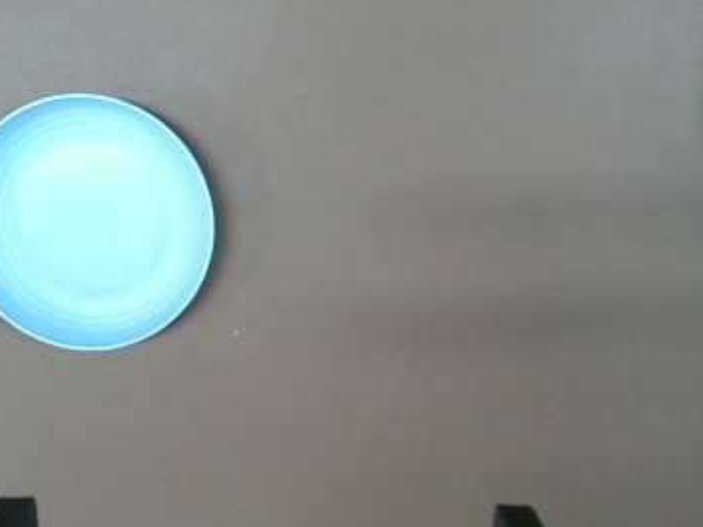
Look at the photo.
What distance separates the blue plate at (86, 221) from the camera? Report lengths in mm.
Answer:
599 millimetres.
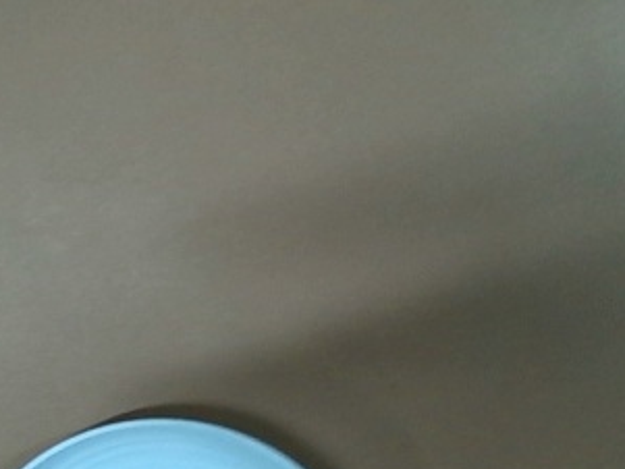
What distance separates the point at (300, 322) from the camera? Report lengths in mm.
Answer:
384 millimetres.
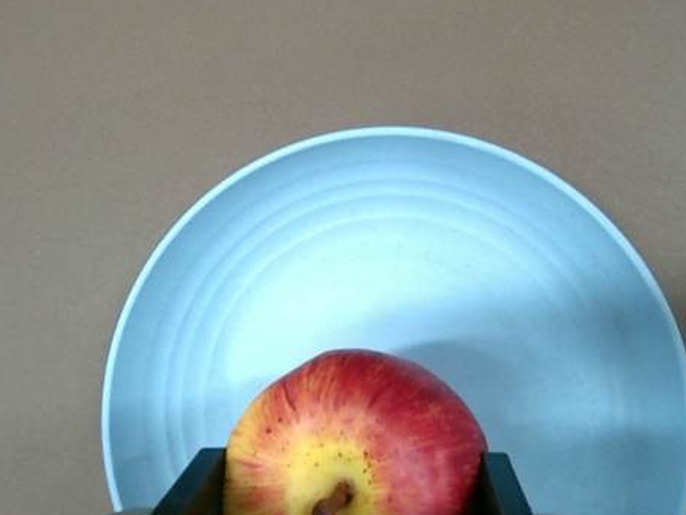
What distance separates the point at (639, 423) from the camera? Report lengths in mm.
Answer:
184 millimetres.
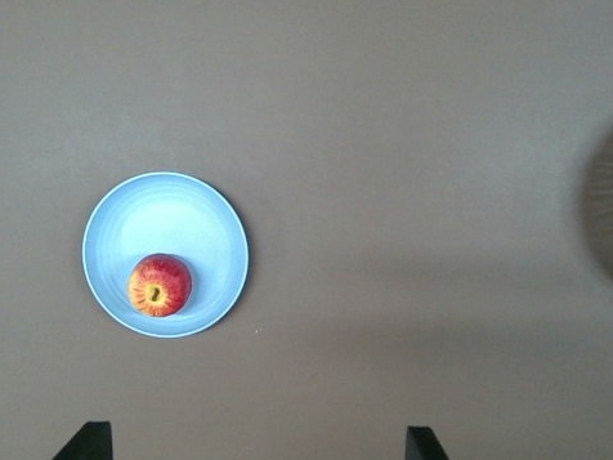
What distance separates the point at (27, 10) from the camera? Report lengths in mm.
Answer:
595 millimetres.
